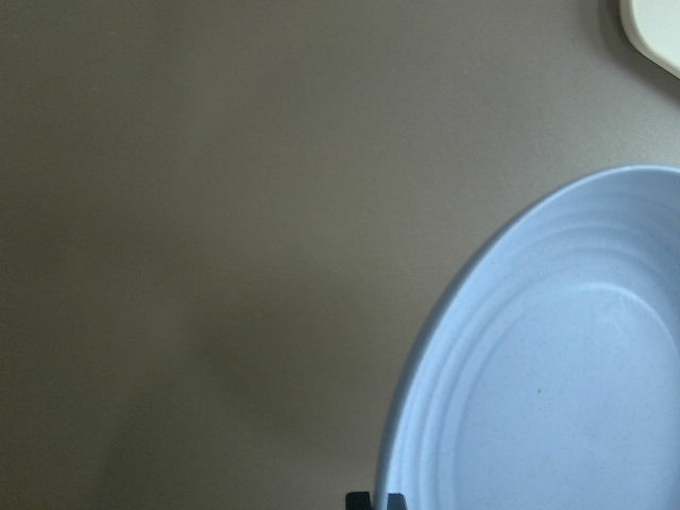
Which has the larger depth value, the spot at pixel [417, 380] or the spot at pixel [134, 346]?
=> spot at pixel [134, 346]
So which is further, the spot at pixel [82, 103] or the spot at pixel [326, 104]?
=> spot at pixel [326, 104]
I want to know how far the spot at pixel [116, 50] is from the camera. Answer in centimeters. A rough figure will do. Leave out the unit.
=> 21
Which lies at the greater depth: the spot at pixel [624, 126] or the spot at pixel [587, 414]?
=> spot at pixel [624, 126]
